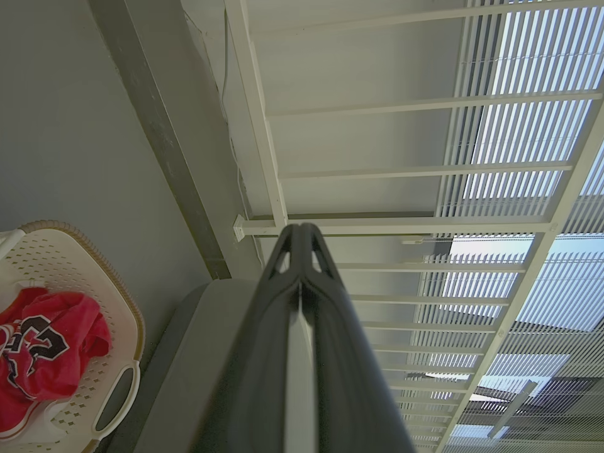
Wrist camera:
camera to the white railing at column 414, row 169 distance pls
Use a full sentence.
Along the camera's viewing axis, the white railing at column 414, row 169 is 85.7 centimetres out.

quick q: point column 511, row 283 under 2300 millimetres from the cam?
yes

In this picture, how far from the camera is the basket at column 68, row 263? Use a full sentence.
The basket at column 68, row 263 lies at roughly 40.3 centimetres from the camera.

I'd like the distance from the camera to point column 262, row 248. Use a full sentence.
In camera coordinates, point column 262, row 248 has a depth of 137.3 centimetres.

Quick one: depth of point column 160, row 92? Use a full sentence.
Looking through the camera, point column 160, row 92 is about 64.0 centimetres away.

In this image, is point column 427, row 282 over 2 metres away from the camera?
no

